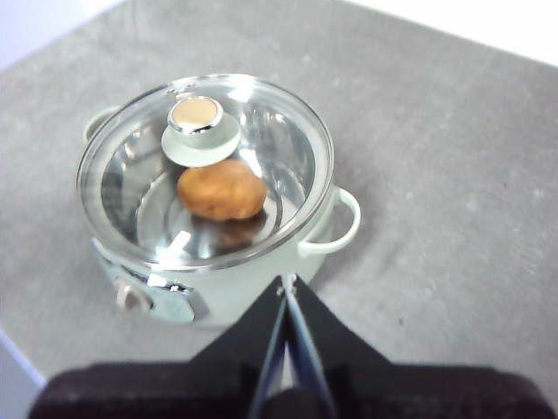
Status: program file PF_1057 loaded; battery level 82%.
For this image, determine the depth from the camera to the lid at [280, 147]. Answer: 45.8 centimeters.
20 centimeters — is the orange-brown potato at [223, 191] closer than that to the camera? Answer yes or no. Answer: No.
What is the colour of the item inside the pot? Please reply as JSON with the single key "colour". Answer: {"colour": "orange-brown"}
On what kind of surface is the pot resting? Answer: A grey, mottled flat surface
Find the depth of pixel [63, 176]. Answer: 56.1 centimeters.
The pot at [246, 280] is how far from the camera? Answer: 33.9 centimeters.
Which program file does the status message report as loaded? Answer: The loaded program file is PF_1057.
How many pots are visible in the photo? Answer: One pot
